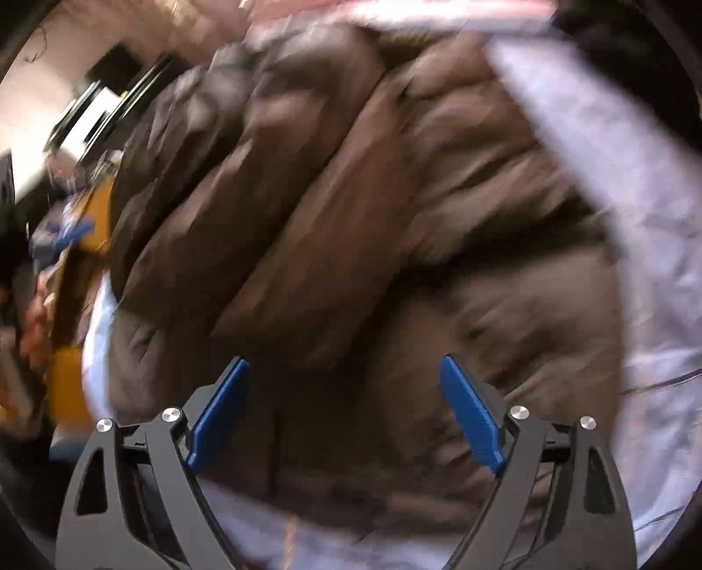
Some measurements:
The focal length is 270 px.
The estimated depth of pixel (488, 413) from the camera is 68mm.
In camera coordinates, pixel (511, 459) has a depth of 47mm.
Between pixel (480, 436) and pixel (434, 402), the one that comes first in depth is pixel (480, 436).
